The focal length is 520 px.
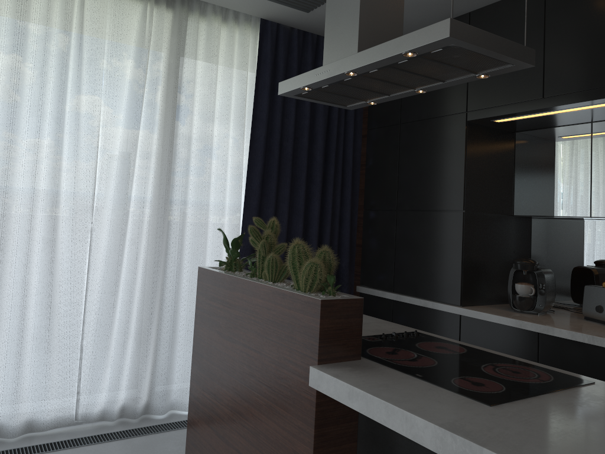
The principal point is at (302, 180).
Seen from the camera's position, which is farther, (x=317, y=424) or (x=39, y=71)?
(x=39, y=71)

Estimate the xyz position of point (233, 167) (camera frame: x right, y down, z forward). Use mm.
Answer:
(-456, -85, 3457)

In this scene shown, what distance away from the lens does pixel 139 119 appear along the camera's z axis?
3061 millimetres

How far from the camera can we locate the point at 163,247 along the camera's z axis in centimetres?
315

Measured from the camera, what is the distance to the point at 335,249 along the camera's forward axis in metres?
3.80

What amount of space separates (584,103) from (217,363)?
2145 millimetres

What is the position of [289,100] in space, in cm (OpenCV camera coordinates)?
(-9, -56, 364)

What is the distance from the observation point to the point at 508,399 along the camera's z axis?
1.40m

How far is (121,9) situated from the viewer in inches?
122

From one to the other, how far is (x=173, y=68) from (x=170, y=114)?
29 centimetres

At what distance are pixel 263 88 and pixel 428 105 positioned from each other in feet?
3.61

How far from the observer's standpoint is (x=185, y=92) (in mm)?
3305

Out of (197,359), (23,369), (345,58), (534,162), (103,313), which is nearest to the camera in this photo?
(345,58)

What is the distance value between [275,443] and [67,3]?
249cm

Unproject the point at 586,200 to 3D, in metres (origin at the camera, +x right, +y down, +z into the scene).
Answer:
(1.62, 0.11, 2.98)

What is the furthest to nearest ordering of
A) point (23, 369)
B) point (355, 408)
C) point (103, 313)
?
point (103, 313)
point (23, 369)
point (355, 408)

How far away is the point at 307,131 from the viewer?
367 cm

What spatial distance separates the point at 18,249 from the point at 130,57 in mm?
1258

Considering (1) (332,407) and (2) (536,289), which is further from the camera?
(2) (536,289)

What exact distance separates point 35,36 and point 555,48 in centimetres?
279

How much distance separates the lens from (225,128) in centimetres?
342

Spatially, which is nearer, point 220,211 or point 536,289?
point 536,289

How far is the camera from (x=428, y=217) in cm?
334
